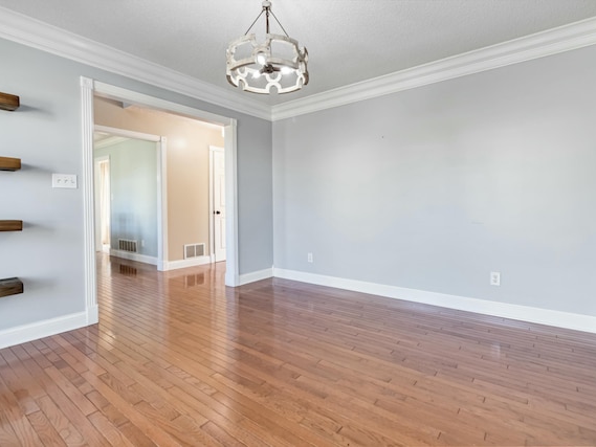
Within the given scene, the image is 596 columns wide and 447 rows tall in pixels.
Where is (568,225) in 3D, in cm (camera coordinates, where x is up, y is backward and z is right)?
(-2, -262, 229)

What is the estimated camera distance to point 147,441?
1.49 meters

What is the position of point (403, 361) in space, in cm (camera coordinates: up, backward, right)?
(-96, -219, 74)

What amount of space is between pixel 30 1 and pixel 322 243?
351cm

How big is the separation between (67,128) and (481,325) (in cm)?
400

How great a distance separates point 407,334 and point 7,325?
10.4 feet

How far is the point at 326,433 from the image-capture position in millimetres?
1507

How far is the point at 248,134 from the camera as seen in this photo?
4450mm

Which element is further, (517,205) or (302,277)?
(302,277)

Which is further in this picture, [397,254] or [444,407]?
[397,254]

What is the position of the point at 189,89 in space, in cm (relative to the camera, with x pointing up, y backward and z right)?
(153, -368, -124)

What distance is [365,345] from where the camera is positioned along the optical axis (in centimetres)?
245

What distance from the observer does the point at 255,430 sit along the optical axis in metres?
1.54

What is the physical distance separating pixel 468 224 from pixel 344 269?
5.24 ft

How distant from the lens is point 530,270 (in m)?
2.80

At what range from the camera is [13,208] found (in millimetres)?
2520

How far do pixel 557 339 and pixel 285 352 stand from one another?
216 centimetres

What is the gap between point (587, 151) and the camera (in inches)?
99.5

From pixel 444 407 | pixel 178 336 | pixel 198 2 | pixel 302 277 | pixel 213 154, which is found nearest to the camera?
pixel 444 407

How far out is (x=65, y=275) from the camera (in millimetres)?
2789

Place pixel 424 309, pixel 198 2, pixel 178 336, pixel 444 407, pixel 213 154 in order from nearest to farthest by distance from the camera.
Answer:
pixel 444 407, pixel 198 2, pixel 178 336, pixel 424 309, pixel 213 154

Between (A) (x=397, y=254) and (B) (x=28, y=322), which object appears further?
(A) (x=397, y=254)

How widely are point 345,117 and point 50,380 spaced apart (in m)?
3.72
